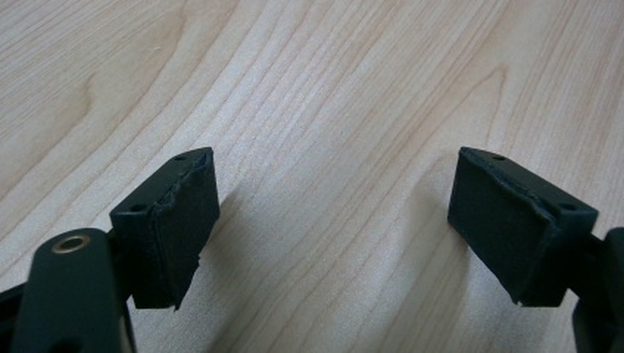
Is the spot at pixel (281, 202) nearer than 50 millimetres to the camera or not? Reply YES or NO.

NO

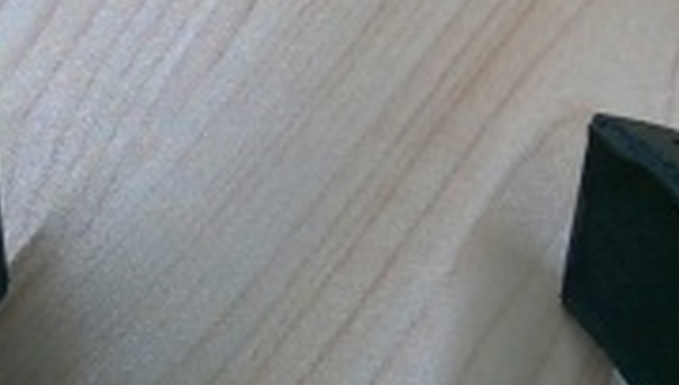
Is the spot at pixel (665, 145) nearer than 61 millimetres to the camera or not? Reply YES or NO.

NO

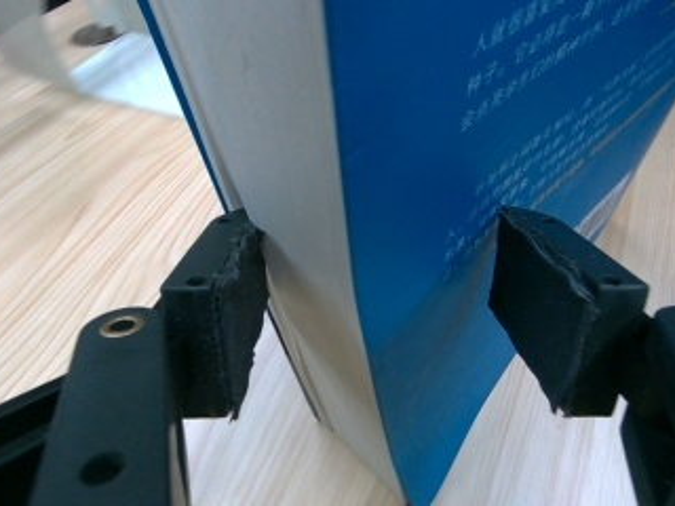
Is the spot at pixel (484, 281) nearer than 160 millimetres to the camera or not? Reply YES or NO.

YES

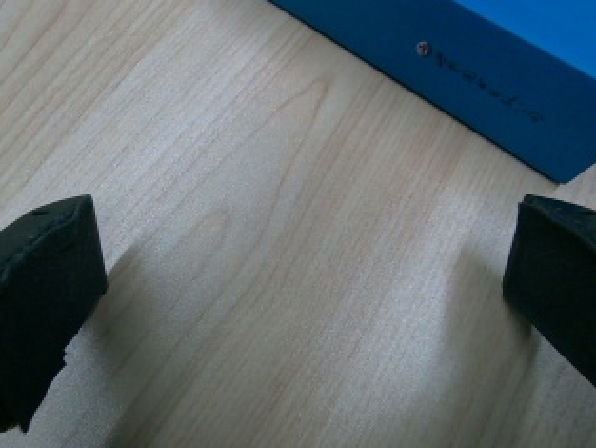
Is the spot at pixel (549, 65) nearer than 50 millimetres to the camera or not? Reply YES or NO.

NO

